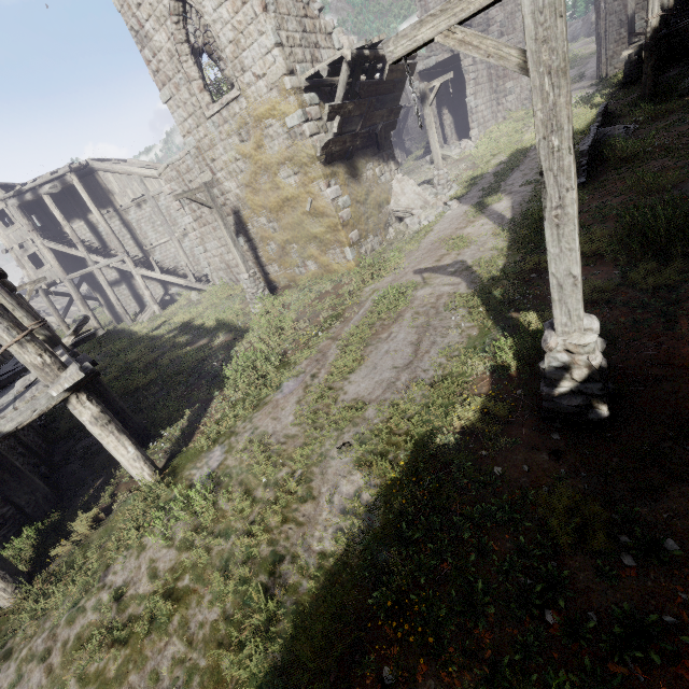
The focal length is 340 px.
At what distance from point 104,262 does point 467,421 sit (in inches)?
1026

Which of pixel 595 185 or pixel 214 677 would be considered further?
pixel 595 185

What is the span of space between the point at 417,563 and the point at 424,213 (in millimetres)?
14026

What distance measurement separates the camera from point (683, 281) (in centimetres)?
590

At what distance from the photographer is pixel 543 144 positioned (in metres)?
3.23

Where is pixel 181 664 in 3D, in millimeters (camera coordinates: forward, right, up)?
(3676, -1740, -3417)

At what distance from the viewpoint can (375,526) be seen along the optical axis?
14.0ft

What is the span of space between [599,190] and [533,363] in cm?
841

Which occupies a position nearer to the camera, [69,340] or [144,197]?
[69,340]

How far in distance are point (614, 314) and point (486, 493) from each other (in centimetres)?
410

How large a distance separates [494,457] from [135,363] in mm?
15076

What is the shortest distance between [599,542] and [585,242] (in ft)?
23.3

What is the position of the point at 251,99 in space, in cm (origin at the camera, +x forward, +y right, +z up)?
(1162, -314, 826)

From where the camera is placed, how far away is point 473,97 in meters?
23.9

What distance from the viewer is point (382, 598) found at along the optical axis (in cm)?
359

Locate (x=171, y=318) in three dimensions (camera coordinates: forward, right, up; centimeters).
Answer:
(2102, -1054, 161)

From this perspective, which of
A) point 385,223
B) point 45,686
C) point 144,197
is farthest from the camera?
point 144,197

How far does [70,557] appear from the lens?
591 cm

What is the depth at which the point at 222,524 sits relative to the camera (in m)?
5.15

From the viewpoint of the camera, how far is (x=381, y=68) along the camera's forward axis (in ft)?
39.9

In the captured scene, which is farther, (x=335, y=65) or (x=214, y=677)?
(x=335, y=65)

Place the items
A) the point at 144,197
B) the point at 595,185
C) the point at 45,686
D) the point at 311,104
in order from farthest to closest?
the point at 144,197 → the point at 311,104 → the point at 595,185 → the point at 45,686

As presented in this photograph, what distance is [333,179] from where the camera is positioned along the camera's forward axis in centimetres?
1234
